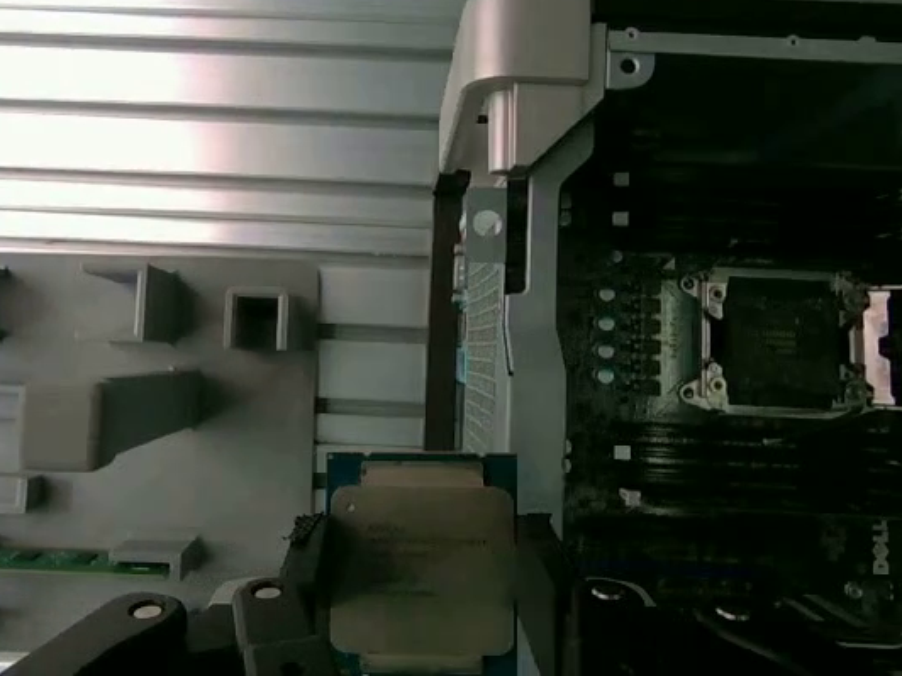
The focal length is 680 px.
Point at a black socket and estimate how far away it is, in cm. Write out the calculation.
Position in the image: (775, 346)
Opposite edges: (775, 405), (779, 279)
Apparent size = √((779 − 775)² + (405 − 279)²) = 126 px
Physical size ≈ 6.3 cm
Distance from the camera = focal length × physical size ÷ apparent size = 680 × 6.3 ÷ 126 = 34.0 cm
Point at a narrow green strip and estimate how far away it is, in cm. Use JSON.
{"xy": [48, 558], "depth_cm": 33.3}
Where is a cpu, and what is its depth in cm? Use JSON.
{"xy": [419, 558], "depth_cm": 15.1}
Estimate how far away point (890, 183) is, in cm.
34.1
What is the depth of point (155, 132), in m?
0.38
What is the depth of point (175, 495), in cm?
34.8
